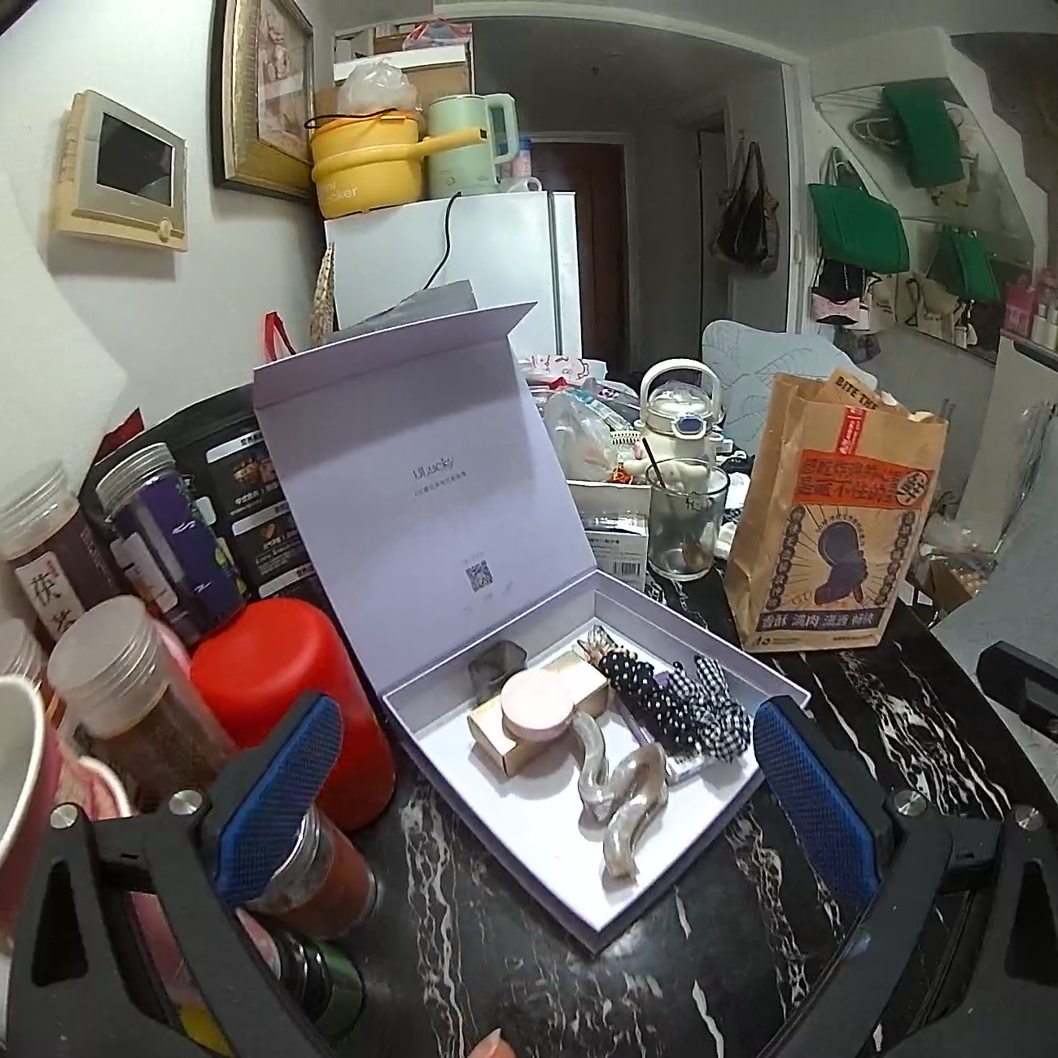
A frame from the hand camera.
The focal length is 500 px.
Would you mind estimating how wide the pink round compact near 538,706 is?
around 48 millimetres
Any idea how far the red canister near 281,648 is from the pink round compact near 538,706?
around 167 millimetres
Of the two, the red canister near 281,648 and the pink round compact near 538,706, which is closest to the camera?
the red canister
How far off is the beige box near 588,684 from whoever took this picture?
around 359 millimetres
